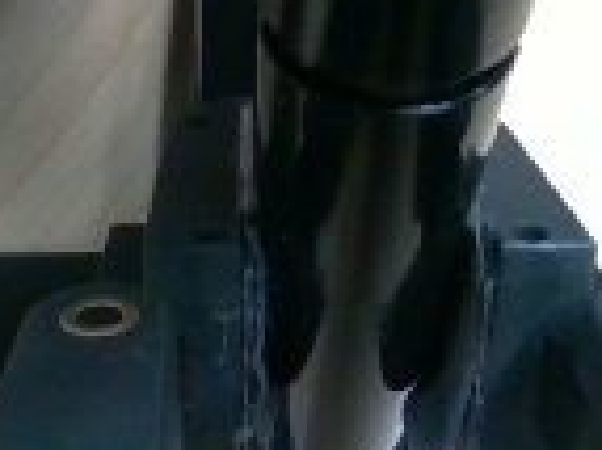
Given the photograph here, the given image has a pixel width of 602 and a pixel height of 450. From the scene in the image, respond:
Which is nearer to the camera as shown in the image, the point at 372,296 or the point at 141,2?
the point at 372,296

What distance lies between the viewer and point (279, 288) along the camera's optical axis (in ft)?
0.279

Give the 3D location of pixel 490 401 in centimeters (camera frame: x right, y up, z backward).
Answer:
(1.7, -1.6, -8.6)

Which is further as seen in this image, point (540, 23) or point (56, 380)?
point (540, 23)

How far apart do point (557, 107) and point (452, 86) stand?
96 millimetres

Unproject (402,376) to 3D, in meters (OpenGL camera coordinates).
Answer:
(0.010, -0.015, -0.090)

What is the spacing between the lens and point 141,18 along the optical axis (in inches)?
6.52

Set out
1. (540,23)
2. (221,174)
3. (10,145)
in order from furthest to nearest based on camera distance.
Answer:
1. (540,23)
2. (10,145)
3. (221,174)

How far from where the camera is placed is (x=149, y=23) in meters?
0.165

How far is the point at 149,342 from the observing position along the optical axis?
0.073 metres

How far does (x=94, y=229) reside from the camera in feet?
0.456

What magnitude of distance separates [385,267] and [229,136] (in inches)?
1.07

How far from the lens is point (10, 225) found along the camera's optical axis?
0.139 metres

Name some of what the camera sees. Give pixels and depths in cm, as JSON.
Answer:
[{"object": "glossy black post", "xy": [368, 182], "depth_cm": 7.2}]

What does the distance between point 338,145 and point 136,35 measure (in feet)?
0.335

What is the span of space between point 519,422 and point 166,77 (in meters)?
0.094

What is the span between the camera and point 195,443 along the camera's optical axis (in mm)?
88

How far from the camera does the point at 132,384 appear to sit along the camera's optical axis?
68 millimetres
